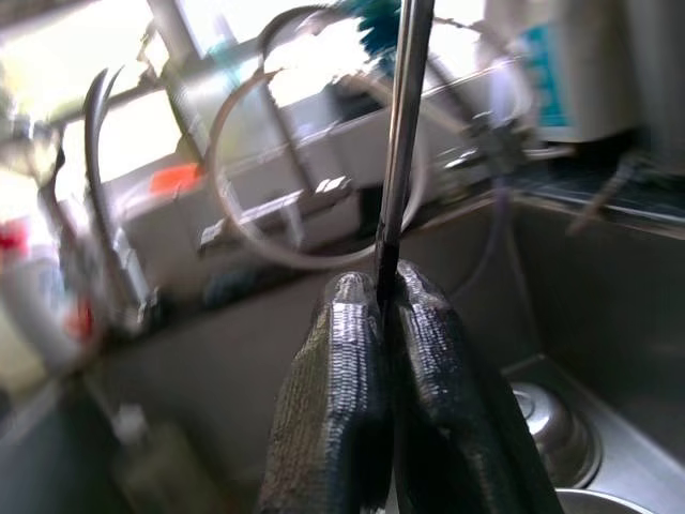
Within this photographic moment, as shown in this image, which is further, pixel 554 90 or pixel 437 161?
pixel 437 161

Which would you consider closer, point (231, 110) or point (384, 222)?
point (384, 222)

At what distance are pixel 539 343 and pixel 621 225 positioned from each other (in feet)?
0.84

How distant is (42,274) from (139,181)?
0.16m

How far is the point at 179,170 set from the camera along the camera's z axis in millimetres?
536

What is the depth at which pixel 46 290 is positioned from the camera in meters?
0.46

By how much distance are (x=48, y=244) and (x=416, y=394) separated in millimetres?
546

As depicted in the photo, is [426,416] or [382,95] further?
[382,95]

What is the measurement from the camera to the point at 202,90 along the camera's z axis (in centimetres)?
50.4

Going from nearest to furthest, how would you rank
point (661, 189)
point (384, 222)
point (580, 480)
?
point (384, 222)
point (661, 189)
point (580, 480)

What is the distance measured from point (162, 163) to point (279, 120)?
7.31 inches

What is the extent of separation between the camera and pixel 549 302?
0.48 m

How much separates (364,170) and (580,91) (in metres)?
0.24

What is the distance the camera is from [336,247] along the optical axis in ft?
1.67

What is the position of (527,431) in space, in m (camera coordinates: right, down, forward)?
(0.025, 0.024, 0.059)

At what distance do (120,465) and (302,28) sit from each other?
489 millimetres

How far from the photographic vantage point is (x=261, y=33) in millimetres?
427

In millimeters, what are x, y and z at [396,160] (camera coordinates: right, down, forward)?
(9, -17, 76)

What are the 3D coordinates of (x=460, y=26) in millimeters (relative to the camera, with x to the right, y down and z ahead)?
(106, -213, 390)

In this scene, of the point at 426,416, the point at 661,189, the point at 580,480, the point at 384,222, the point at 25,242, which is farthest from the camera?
the point at 25,242

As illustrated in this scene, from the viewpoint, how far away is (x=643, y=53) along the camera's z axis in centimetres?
29.9

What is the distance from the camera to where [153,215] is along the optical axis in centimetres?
50.5

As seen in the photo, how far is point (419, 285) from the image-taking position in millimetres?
80
